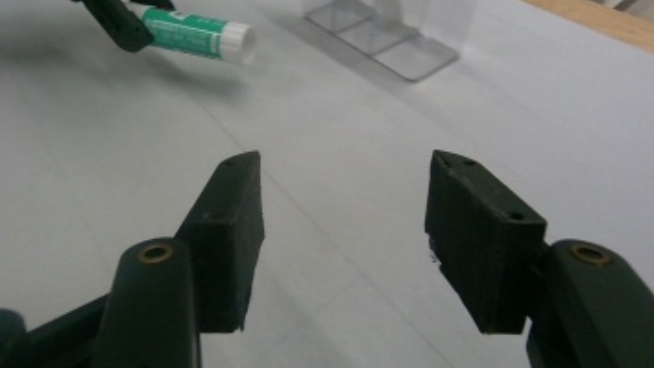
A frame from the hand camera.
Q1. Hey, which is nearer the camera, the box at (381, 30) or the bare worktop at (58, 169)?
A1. the bare worktop

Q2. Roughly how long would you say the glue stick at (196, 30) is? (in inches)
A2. 3 inches

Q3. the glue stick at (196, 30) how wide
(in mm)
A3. 24 millimeters

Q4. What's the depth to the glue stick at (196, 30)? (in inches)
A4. 10 inches

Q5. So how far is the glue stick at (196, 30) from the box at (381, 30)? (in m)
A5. 0.12 meters

